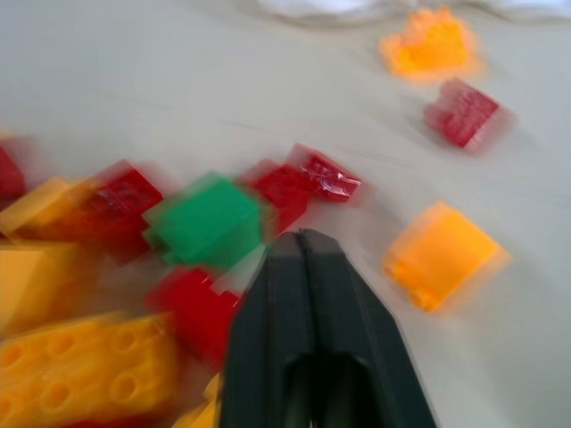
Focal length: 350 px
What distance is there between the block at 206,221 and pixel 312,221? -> Estimated: 5.8 cm.
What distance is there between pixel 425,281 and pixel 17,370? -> Estimated: 14.7 cm.
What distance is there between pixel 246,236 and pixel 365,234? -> Estimated: 6.1 cm.
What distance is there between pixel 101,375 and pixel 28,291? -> Estimated: 4.6 cm.
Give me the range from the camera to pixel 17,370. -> The camera is 11.0 cm from pixel 17,370.
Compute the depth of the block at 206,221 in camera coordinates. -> It's about 14.5 cm away.
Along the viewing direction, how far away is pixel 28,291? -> 12.7 cm, roughly.
